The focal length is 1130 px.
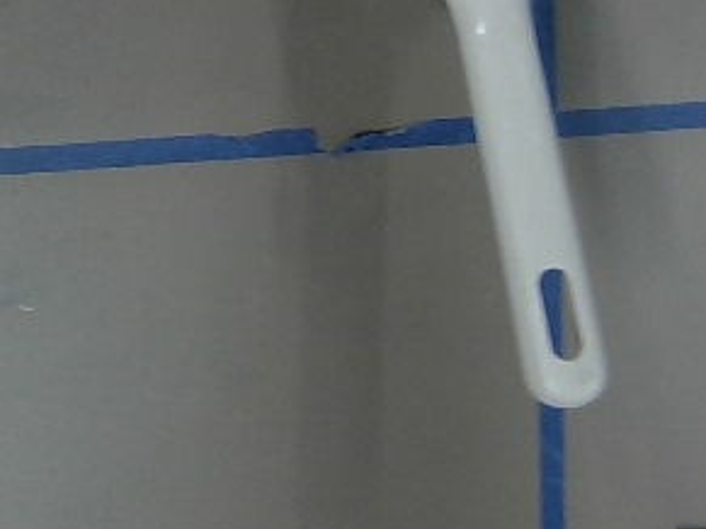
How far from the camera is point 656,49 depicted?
41.8cm

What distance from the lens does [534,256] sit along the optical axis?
34.7 cm

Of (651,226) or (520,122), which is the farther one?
(651,226)

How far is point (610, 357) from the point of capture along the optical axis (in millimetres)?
448

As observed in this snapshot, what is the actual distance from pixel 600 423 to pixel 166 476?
6.65 inches

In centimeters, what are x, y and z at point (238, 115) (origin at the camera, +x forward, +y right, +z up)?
(40.5, -4.1, 5.4)

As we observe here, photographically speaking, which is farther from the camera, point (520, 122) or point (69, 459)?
point (69, 459)

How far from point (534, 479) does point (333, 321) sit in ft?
0.34

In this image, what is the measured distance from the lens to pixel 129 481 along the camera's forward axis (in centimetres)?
43.7

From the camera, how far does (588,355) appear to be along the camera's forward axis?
1.143 feet

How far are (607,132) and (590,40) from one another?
0.04m

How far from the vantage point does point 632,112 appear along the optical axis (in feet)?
1.39

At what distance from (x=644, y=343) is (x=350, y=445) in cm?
11.9

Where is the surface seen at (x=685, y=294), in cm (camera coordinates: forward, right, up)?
(44.5, 12.5, -1.1)

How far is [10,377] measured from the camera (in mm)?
420

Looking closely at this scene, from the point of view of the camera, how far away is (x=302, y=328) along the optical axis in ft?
1.41

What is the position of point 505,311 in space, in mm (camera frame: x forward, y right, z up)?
(438, 57, -17)

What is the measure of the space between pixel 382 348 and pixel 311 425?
4.1cm

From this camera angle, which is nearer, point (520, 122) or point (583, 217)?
point (520, 122)

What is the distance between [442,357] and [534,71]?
13.1 cm

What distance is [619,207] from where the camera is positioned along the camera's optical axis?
43.2 centimetres
